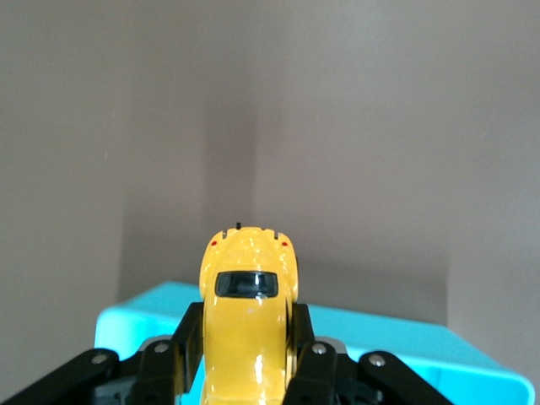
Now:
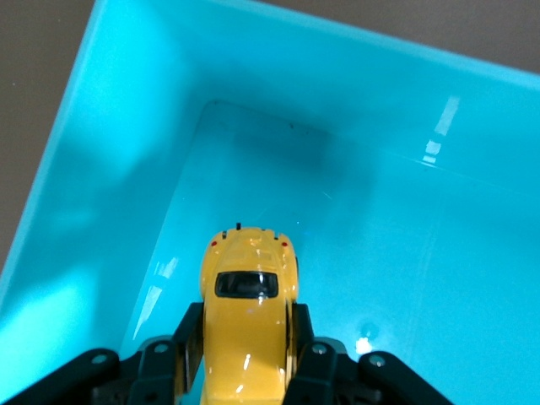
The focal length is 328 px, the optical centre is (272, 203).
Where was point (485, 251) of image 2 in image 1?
hidden
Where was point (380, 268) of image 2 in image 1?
hidden
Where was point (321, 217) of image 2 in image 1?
hidden
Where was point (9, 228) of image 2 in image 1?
hidden
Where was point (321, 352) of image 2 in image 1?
on the gripper
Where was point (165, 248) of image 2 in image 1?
hidden
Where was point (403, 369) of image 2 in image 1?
on the gripper
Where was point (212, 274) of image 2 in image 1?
moved
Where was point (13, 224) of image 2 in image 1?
hidden
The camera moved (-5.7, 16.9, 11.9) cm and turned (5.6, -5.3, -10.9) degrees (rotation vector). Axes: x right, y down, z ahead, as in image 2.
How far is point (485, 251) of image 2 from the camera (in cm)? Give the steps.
Same point in image 1: hidden, so can't triangulate
Depth ≈ 19.3 cm
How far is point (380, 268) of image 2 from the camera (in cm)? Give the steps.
Same point in image 1: hidden, so can't triangulate
Depth ≈ 20.1 cm
